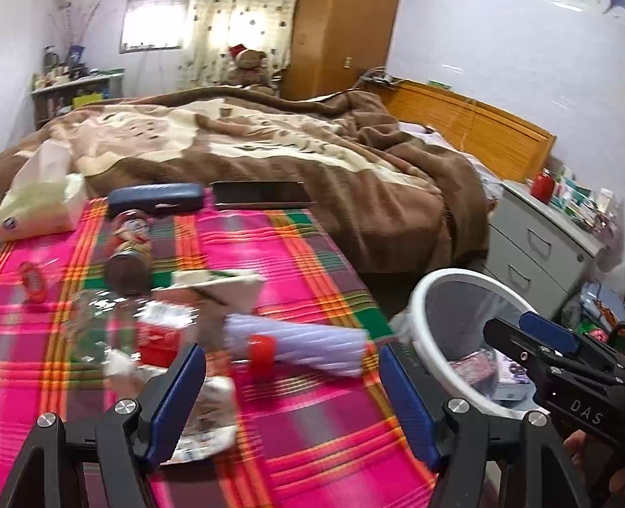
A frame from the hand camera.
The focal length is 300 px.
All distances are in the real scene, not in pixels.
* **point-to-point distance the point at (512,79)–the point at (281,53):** 1.89 m
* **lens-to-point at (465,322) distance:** 0.41 m
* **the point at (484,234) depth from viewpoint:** 0.87 m
